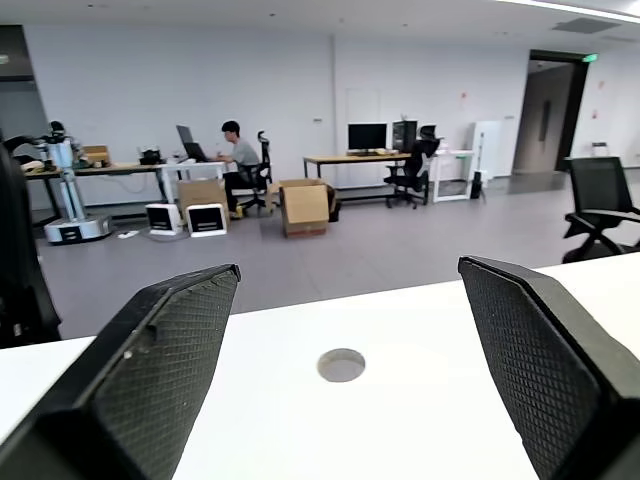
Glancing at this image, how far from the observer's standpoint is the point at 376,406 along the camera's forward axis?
29.5 cm

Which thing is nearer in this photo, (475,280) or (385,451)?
(475,280)

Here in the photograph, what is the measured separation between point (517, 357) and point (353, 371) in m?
0.29

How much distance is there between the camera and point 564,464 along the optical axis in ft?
0.18

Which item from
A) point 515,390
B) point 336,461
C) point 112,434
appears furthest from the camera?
point 336,461

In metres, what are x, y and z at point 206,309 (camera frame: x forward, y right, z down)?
(0.080, -0.033, 0.014)

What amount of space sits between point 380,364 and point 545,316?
1.007 ft

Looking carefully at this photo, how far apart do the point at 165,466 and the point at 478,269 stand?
90mm

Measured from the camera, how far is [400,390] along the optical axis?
31.3cm

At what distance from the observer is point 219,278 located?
0.291ft

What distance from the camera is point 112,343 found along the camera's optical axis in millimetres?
54

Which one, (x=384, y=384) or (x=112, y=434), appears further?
(x=384, y=384)

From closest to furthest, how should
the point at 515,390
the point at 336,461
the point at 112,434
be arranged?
the point at 112,434, the point at 515,390, the point at 336,461

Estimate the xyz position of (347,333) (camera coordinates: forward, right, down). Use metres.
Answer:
(0.393, 0.022, 0.100)

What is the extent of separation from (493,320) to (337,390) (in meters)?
0.27

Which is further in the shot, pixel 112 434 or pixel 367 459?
pixel 367 459

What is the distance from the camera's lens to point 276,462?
0.807 feet

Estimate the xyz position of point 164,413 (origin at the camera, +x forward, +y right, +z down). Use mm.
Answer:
(62, -34, 32)

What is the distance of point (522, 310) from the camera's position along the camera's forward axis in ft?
0.22

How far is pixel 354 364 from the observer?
346mm

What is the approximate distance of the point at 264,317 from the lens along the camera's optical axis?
42.2cm

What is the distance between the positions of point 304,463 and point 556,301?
0.25 meters

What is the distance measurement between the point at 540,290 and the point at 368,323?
1.175ft
